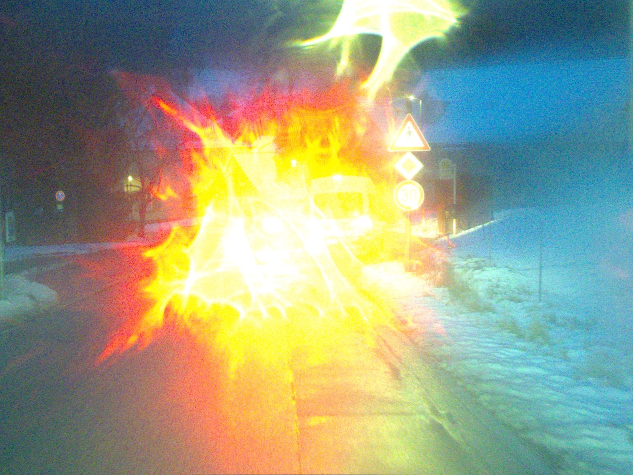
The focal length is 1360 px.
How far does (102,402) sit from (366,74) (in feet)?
54.4

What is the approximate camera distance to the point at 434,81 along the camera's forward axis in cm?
2673

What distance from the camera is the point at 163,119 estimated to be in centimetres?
6335

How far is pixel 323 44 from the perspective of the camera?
26.7 meters

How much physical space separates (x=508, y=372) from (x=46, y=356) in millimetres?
5569

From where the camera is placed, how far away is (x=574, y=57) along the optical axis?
840cm

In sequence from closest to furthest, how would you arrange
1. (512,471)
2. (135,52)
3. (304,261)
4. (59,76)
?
(512,471)
(304,261)
(59,76)
(135,52)

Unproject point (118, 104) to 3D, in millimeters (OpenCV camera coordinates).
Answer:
(-9169, -6093, 62545)

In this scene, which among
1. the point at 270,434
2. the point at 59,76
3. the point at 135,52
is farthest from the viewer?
the point at 135,52

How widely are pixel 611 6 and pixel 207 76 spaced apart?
55.6 m

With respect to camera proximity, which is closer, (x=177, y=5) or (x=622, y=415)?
(x=622, y=415)

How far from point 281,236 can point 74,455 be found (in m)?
13.3

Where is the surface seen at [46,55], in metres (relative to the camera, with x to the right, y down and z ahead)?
(-5.44, -3.64, 27.17)

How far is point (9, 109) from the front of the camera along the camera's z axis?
90.2 feet

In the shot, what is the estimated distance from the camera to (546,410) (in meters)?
10.4

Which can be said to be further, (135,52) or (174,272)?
(135,52)

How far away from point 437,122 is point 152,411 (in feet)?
56.9

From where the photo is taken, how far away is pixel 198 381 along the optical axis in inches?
480

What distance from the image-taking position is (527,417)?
9899 millimetres

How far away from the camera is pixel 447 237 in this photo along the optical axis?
26.9 m

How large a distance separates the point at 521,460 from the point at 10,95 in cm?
2084

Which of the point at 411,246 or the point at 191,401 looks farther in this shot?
the point at 411,246

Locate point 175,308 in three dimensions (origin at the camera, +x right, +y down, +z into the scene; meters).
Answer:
(-2.25, 1.13, 21.54)
